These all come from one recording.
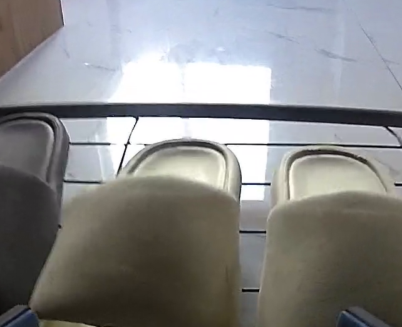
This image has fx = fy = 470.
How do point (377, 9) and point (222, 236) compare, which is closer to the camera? point (222, 236)
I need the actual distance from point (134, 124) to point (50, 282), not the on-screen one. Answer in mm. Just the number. 341
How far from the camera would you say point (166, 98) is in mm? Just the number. 594
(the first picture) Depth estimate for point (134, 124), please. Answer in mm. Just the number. 535
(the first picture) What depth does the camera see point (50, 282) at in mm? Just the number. 209
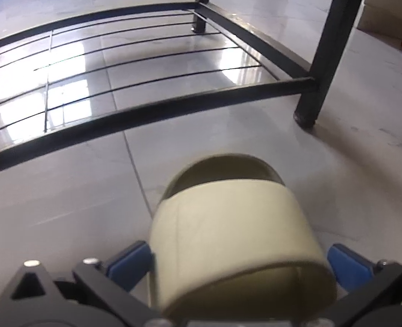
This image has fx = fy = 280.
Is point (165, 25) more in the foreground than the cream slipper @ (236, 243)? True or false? false
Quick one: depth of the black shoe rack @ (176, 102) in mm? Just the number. 213
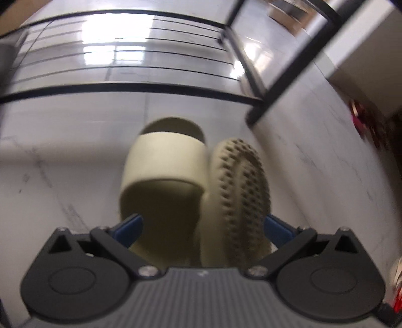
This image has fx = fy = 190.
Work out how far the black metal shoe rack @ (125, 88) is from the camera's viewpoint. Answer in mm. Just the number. 222
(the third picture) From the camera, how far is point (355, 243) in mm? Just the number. 67
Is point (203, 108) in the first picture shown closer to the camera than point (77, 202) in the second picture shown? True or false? false
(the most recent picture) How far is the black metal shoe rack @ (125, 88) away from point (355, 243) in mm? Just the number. 287
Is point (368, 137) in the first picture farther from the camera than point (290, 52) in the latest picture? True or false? false
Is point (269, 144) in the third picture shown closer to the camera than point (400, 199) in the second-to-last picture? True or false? false
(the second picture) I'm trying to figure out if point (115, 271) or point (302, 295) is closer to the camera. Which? point (115, 271)
